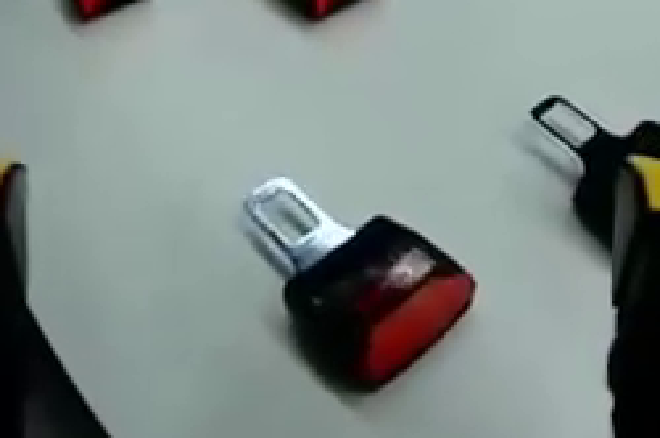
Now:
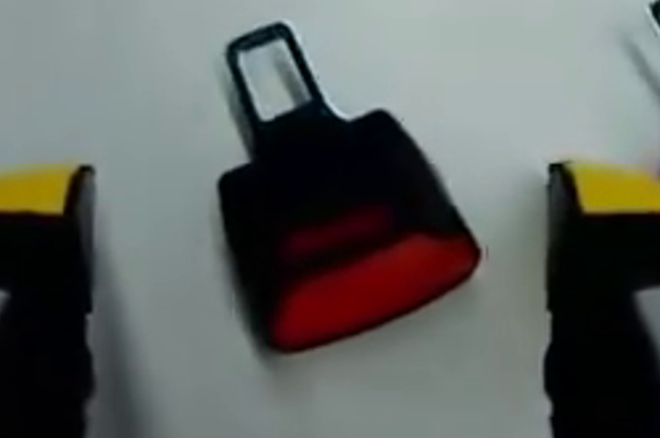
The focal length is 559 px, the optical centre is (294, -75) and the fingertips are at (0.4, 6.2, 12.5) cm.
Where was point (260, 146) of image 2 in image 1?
[296, 263]
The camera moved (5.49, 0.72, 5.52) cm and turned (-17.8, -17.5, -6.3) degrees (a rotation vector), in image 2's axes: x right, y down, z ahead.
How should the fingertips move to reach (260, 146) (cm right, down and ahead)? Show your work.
Match in image 1: (296, 263)
Lens distortion: large, but it mostly cancels out here
With the camera's turn undone = (296, 263) rotated by (17.8, 17.5, 6.3) degrees = (436, 72)
Parallax in x = 436 - 260 = 176 px
Pixels from centre = 436 - 294 = 142 px
Depth = (focal length * move right - pixels from centre * move ahead) / parallax = (559 * 5.49 - 142 * 5.52) / 176 = (3068.91 - 783.84) / 176 = 2285.07 / 176 = 13.0 cm
Right of the camera ≈ -0.8 cm
Down from the camera ≈ 5.5 cm
Offset = (right, down, depth) - fingertips = (-0.8, 5.5, 13.0) - (0.4, 6.2, 12.5) = (-1.2, -0.7, 0.5) cm
If I closed now, would that point be between the fingertips? yes
